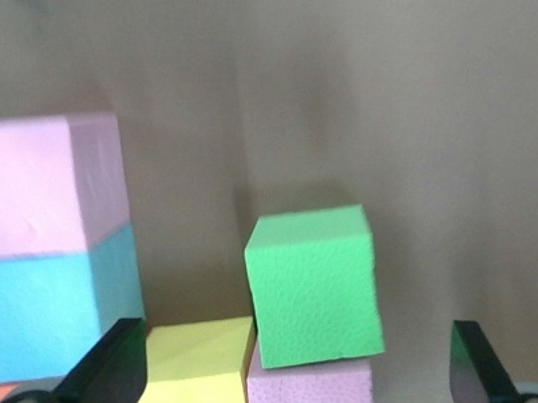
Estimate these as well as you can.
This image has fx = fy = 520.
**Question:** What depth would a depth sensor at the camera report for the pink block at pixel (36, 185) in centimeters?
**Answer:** 22.9

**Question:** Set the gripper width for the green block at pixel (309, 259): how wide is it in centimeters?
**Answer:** 5.7

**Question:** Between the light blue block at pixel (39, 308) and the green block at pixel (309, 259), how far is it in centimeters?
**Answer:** 12.6

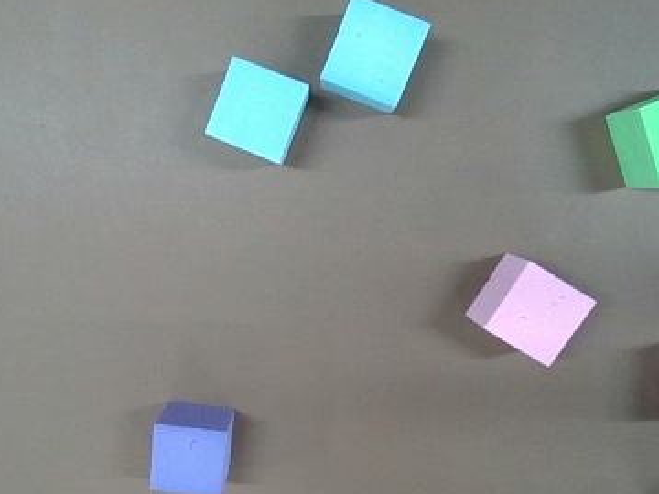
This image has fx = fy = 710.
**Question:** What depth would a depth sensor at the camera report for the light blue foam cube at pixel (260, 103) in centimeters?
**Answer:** 51.6

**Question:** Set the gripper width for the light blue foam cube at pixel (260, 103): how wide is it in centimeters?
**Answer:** 6.1

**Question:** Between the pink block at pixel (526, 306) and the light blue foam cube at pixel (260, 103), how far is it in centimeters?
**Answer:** 24.7

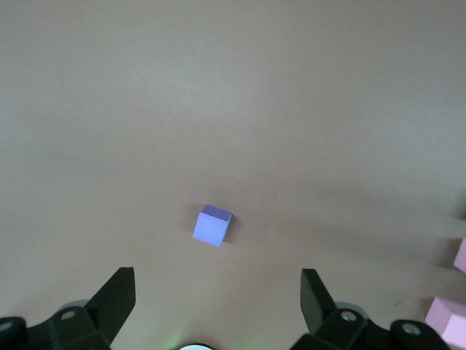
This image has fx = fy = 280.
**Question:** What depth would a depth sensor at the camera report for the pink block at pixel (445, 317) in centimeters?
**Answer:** 54.7

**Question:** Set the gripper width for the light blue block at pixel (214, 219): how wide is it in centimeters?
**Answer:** 6.1

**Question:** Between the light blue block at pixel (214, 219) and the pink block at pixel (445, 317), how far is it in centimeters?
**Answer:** 49.2

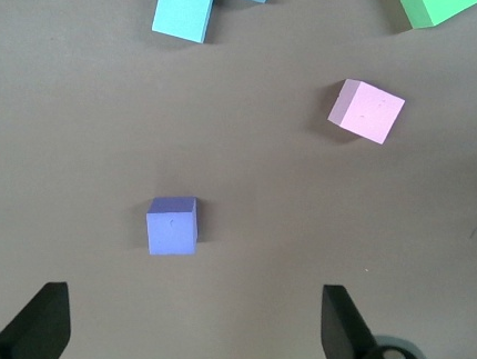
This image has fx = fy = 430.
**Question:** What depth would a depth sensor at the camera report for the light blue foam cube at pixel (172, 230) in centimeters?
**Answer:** 56.6

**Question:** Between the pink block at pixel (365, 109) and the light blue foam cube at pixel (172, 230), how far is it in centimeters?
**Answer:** 28.9

